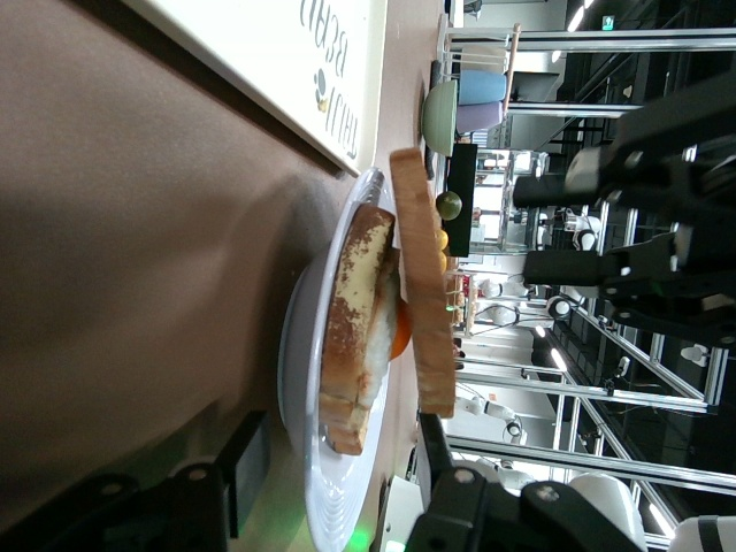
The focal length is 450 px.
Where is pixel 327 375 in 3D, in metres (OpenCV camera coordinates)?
(-0.020, 0.041, 0.196)

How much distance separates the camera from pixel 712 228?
0.807ft

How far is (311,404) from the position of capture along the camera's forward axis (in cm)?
16.6

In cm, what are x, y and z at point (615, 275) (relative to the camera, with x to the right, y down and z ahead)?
(18.2, -0.4, 33.0)

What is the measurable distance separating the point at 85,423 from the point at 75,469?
0.034 ft

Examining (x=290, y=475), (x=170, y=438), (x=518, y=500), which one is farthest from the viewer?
(x=290, y=475)

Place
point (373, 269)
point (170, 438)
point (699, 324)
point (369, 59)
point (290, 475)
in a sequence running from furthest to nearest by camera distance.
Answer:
1. point (369, 59)
2. point (699, 324)
3. point (290, 475)
4. point (373, 269)
5. point (170, 438)

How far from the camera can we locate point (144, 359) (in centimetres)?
12.4

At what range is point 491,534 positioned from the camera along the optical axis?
0.10m

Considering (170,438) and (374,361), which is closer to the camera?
(170,438)

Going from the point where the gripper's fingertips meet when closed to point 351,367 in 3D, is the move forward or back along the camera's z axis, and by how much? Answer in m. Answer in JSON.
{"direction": "forward", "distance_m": 0.031}

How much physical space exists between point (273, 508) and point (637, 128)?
293 millimetres

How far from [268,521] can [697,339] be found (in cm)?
30.0

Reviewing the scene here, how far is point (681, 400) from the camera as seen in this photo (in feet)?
5.95

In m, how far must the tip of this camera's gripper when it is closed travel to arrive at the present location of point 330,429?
0.09

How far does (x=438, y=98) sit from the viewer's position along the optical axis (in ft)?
2.56

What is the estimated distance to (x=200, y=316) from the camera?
0.15 metres

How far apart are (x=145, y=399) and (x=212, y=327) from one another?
3.8 centimetres

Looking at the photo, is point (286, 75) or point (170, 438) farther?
point (286, 75)

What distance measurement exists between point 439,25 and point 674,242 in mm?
905

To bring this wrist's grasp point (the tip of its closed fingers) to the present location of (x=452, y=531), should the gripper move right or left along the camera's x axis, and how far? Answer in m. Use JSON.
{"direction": "right", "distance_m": 0.027}

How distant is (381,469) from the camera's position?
2.150ft

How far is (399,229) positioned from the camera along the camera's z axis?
0.19 meters

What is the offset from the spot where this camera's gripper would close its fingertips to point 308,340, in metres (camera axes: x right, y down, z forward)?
(-0.017, -0.036, 0.029)

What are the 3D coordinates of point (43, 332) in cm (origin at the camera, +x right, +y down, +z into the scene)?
(-6.9, 1.1, 9.2)

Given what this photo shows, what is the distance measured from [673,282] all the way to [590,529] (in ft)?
0.81
